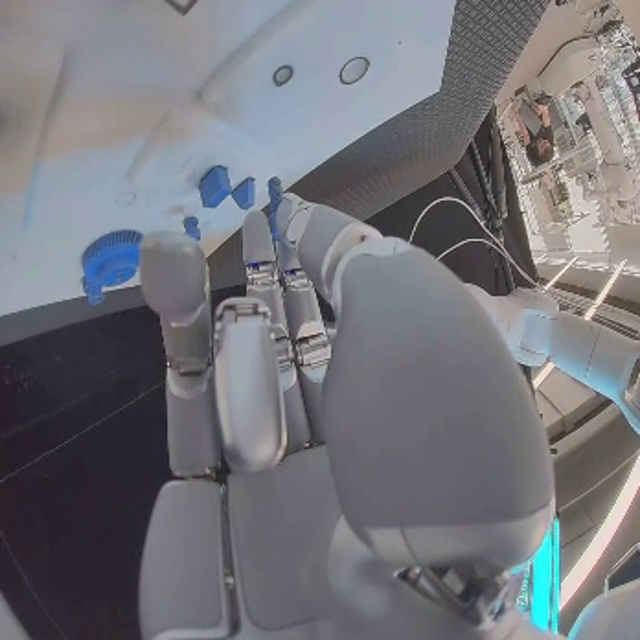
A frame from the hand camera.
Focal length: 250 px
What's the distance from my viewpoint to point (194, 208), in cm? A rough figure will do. 20 centimetres
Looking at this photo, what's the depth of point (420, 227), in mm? 642 millimetres
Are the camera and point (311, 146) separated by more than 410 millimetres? no
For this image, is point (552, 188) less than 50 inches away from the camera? no
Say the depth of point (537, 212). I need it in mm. 2384 millimetres
